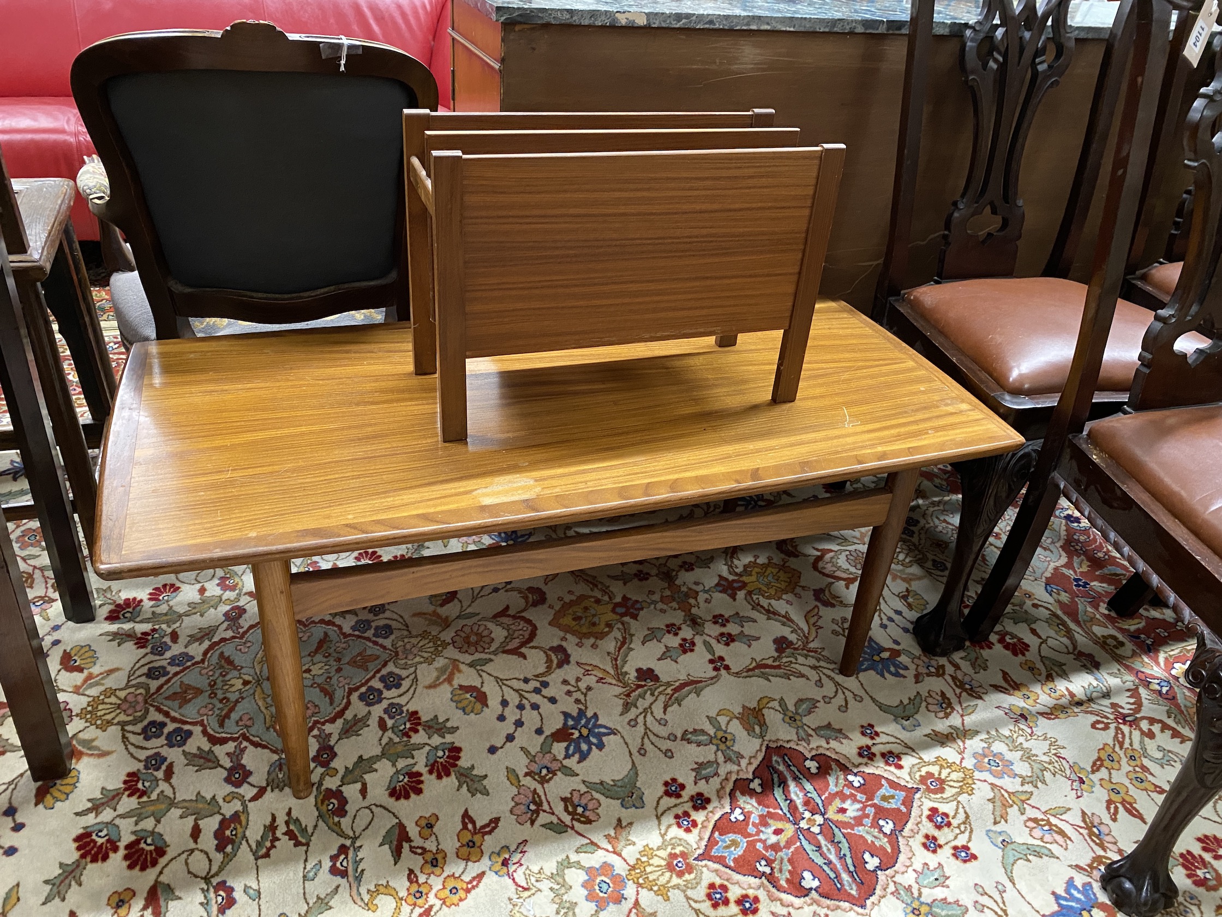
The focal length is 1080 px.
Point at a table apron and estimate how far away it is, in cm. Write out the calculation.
Position in the image: (578, 551)
Edges: (294, 594), (886, 506)
Size in pixels = √((886 − 294)² + (594 − 506)²) = 599 px
Real size ≈ 83.9 cm
Distance from the camera = focal length × real size ÷ size in pixels = 1080 × 83.9 ÷ 599 = 151.3 cm
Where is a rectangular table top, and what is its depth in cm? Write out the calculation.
Position in the image: (518, 455)
Edges: (108, 470), (988, 411)
Size in pixels = √((988 − 108)² + (470 − 411)²) = 882 px
Real size ≈ 119.5 cm
Distance from the camera = focal length × real size ÷ size in pixels = 1080 × 119.5 ÷ 882 = 146.3 cm
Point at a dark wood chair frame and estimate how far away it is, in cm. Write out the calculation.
Position in the image: (131, 192)
Edges: (170, 31), (299, 319)
Size in pixels = √((299 − 170)² + (319 − 31)²) = 316 px
Real size ≈ 46.5 cm
Distance from the camera = focal length × real size ÷ size in pixels = 1080 × 46.5 ÷ 316 = 158.9 cm
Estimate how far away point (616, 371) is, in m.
1.637
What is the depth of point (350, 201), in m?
1.735
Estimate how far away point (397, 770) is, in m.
1.669
